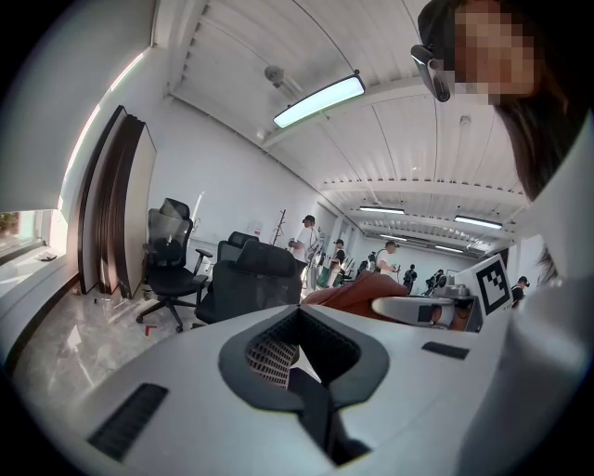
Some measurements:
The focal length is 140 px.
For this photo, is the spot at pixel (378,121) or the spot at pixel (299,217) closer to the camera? spot at pixel (378,121)
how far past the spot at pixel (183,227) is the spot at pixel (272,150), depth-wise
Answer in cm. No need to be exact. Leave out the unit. 125
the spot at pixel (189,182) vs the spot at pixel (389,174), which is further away spot at pixel (389,174)
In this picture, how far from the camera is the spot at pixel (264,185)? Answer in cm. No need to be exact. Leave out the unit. 276
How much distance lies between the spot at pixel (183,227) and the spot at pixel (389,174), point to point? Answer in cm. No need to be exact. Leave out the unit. 340
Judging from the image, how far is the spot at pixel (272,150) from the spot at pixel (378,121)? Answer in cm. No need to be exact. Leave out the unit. 199
